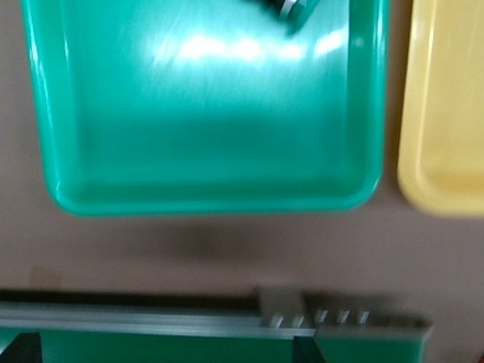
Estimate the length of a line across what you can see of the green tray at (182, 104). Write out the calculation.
Actual size ≈ 24.9 cm
Edges: (31, 70), (385, 70)
Size in pixels = 385 - 31 = 354 px
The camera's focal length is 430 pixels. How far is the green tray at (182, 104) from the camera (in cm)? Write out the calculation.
Distance from the camera = focal length * actual size / size in pixels = 430 * 24.9 / 354 = 30.2 cm
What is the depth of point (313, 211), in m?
0.340
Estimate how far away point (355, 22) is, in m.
0.299
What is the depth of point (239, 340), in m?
0.298
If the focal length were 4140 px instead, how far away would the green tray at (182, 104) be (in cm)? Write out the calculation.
Distance from the camera = focal length * actual size / size in pixels = 4140 * 24.9 / 354 = 291.2 cm
